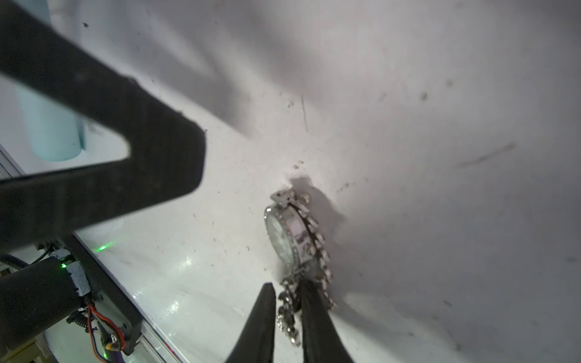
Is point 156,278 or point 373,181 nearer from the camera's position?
point 373,181

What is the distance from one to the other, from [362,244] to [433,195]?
0.097ft

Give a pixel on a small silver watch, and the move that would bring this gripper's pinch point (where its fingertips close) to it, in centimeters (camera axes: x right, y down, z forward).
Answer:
[287, 239], offset (0.0, -2.8, -1.6)

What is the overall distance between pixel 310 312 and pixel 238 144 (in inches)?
2.76

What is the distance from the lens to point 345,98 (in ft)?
0.225

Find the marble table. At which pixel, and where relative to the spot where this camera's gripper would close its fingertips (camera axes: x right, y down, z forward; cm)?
[440,157], offset (4.6, -5.6, -3.4)

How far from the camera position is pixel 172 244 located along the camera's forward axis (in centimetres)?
14.0

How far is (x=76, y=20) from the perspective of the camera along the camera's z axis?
0.411 ft

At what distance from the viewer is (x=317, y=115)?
74 millimetres

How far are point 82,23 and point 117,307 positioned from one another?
8.73 inches

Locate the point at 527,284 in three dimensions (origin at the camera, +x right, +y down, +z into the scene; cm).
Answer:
(7.1, 3.0, 6.0)

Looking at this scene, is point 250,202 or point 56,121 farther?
point 56,121

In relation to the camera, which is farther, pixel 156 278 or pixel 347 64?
pixel 156 278

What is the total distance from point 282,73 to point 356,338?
110mm

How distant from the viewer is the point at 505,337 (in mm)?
66

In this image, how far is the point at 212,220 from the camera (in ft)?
0.377

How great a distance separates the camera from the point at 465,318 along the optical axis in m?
0.070

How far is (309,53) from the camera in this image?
0.229 ft

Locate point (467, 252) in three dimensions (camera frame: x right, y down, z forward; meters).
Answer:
(0.058, 0.022, 0.065)
